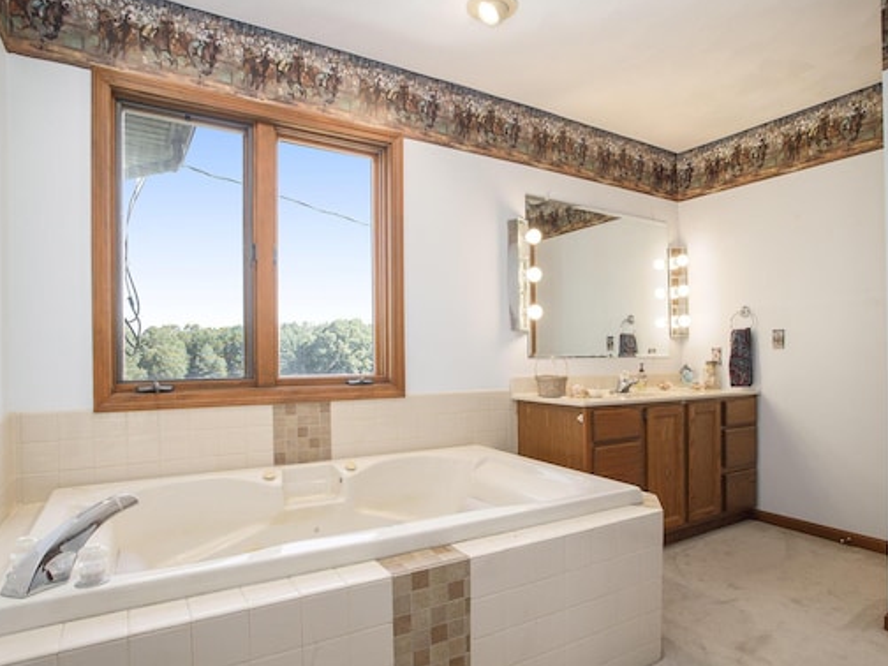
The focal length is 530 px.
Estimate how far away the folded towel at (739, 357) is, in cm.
357.4
